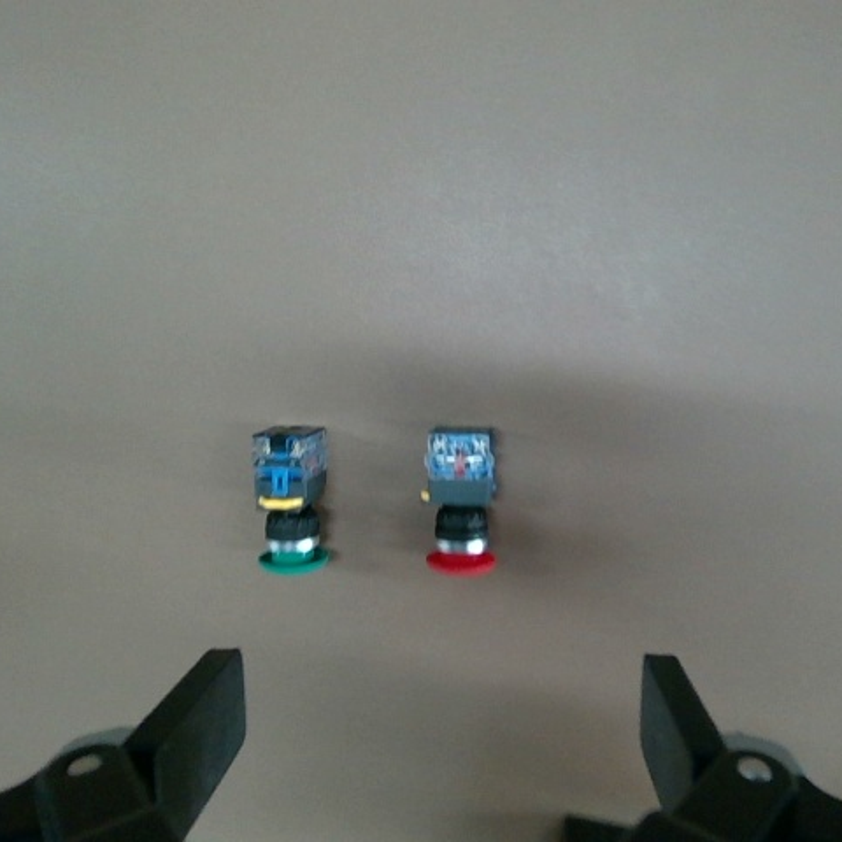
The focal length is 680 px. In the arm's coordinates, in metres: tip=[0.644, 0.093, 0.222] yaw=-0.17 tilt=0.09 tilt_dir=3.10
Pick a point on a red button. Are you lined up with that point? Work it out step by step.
Red button: at (460, 499)
Spot straight below the gripper: (506, 478)
Error right in the picture ≈ -0.023 m
Error up in the picture ≈ -0.005 m
Picture right, in the arm's axes = (cos(yaw), sin(yaw)) = (cos(-0.17), sin(-0.17)) = (0.986, -0.169)
Picture up, in the arm's axes = (-sin(yaw), cos(yaw)) = (0.169, 0.986)
Move = error right * picture right + error up * picture up = -0.023 * (0.986, -0.169) + (-0.005) * (0.169, 0.986) = (-0.024, -0.001) m
New position = tip + move = (0.644, 0.093) + (-0.024, -0.001) = (0.620, 0.092) m
Distance to move = sqrt((-0.024)^2 + (-0.001)^2) = 0.024 m
Lined up (within 0.02 m)? 0.024 >= 0.02, so no
